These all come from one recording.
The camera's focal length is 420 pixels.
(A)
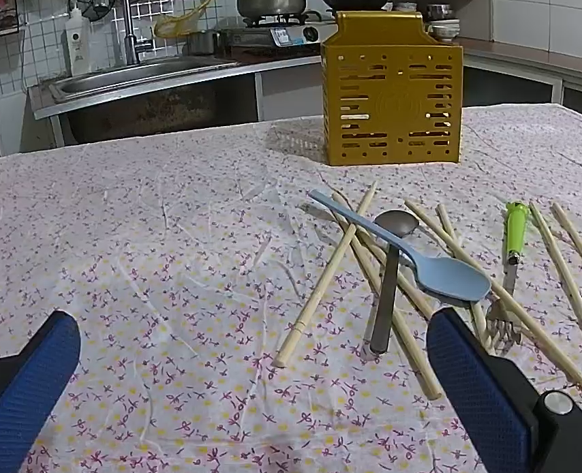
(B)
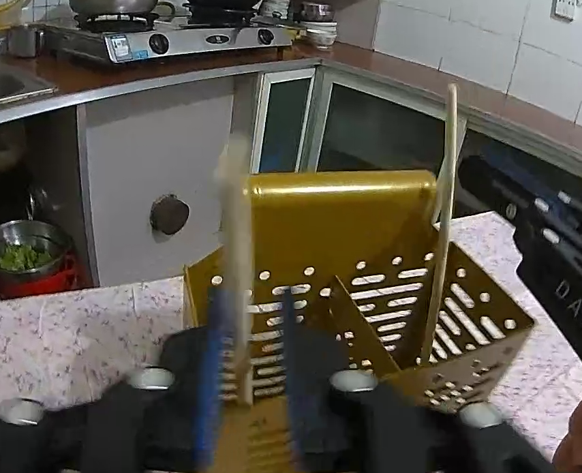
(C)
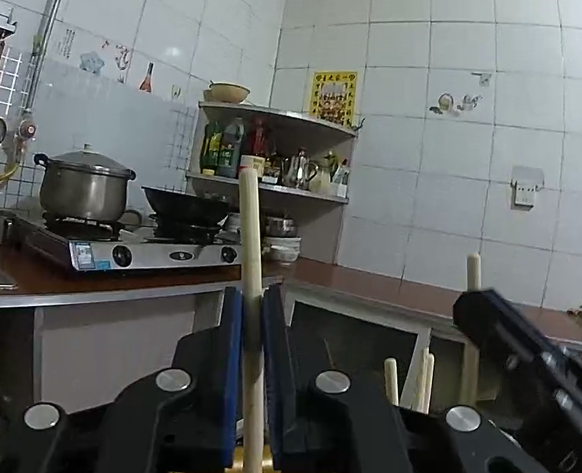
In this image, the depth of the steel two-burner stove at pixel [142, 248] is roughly 101.2 centimetres.
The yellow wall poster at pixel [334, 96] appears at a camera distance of 202.4 centimetres.
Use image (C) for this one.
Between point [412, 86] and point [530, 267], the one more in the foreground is point [530, 267].
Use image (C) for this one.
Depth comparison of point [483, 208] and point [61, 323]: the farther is point [483, 208].
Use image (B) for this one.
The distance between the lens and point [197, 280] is 17.7 centimetres.
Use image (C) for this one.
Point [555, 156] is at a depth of 151.0 centimetres.
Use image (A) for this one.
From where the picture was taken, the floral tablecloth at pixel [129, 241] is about 32.2 centimetres away.
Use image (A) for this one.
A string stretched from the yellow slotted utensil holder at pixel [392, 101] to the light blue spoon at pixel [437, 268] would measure 21.7 centimetres.
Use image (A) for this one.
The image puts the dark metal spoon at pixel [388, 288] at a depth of 25.8 centimetres.
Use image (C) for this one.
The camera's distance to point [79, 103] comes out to 126.0 centimetres.
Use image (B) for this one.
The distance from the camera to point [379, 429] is 6.5 centimetres.
